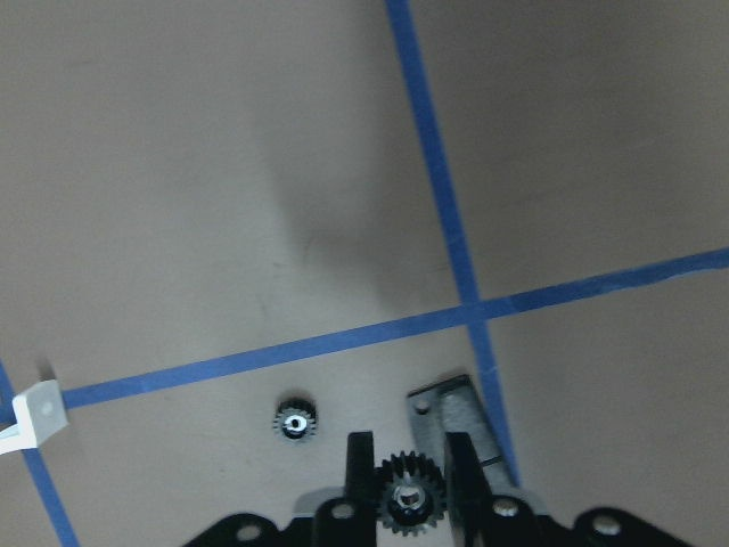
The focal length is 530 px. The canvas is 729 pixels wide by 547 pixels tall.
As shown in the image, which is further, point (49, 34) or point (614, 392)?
point (614, 392)

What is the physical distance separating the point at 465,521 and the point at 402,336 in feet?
0.472

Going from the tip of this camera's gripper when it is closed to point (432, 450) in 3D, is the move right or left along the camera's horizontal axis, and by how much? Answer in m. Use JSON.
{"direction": "right", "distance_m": 0.021}

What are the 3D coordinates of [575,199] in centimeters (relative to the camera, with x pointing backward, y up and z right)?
(-25.1, 3.6, 9.9)

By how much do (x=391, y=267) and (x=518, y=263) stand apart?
0.204 feet

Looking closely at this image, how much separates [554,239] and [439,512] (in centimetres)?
15.1

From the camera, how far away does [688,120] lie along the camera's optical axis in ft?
0.799

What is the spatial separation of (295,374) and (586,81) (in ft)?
0.642

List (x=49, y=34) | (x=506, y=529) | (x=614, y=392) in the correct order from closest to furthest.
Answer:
(x=506, y=529), (x=49, y=34), (x=614, y=392)

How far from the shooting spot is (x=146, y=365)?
26.6 cm

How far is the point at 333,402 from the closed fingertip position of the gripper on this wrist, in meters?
0.115

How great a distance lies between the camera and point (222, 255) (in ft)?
0.836

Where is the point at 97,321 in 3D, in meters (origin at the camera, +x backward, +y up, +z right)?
(-0.261, -0.023, -0.134)

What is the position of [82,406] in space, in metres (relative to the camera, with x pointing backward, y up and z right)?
(-0.270, -0.067, -0.146)

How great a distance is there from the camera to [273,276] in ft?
0.844

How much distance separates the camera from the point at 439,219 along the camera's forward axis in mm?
252

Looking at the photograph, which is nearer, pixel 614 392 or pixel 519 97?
pixel 519 97

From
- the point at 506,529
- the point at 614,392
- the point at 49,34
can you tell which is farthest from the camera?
the point at 614,392

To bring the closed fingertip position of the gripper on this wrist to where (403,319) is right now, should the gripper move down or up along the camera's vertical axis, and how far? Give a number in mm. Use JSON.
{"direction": "up", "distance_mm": 36}

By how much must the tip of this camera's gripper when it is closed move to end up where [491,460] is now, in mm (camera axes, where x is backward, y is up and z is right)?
(-108, -37, 50)

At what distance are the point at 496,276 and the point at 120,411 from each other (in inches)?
7.98

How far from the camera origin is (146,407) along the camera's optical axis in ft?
0.889

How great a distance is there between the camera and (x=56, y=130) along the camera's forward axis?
0.794ft

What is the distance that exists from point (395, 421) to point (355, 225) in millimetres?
104

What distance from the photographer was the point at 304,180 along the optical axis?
248 mm

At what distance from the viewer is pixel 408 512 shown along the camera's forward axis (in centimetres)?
15.2
